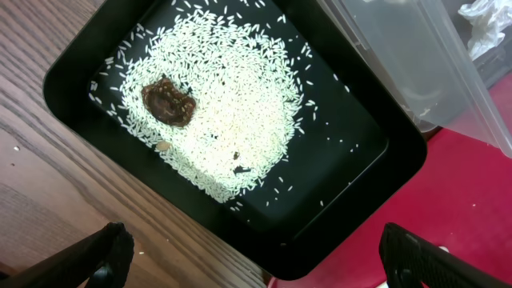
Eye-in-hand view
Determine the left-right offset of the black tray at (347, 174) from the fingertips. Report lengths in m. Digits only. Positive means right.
0.095

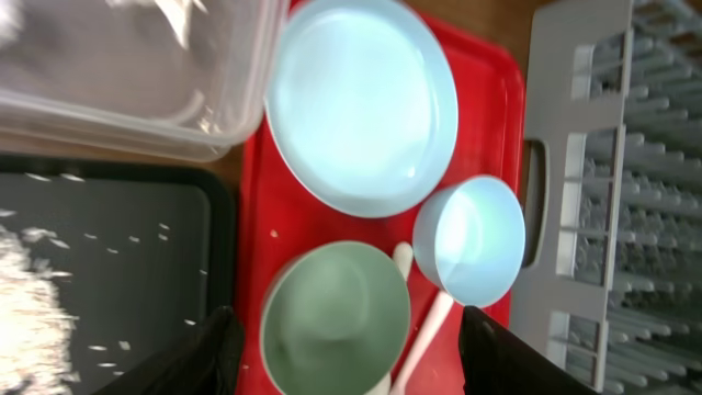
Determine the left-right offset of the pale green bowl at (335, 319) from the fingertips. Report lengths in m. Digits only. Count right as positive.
-0.014

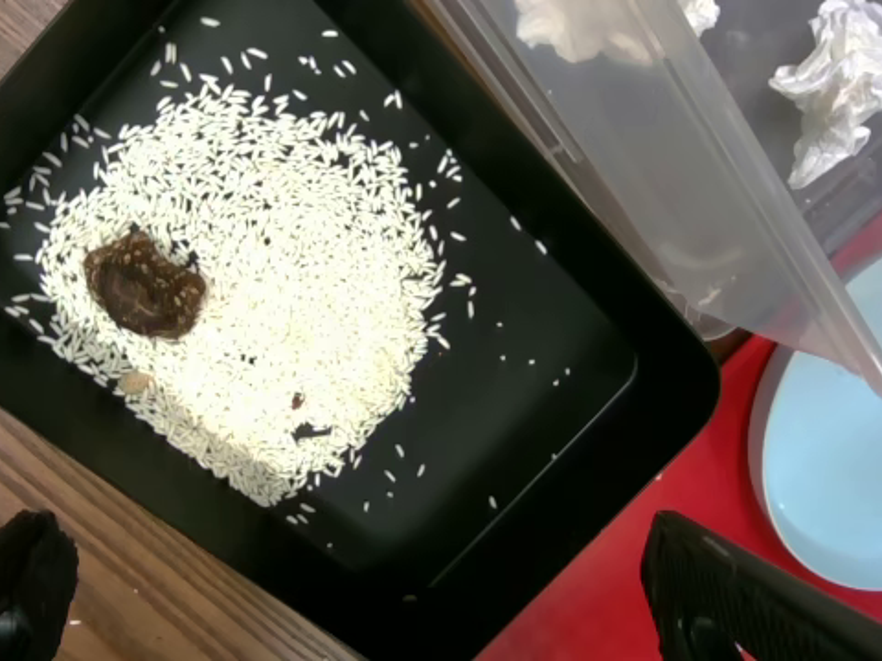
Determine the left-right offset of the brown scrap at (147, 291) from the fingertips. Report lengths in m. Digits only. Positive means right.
-0.078

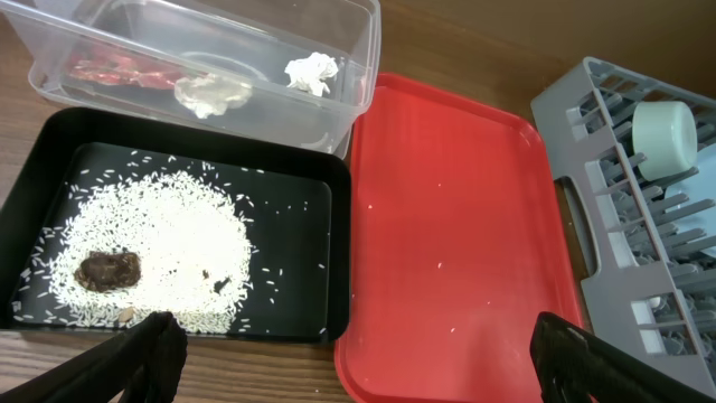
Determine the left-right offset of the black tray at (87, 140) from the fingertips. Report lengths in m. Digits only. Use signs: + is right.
-0.255

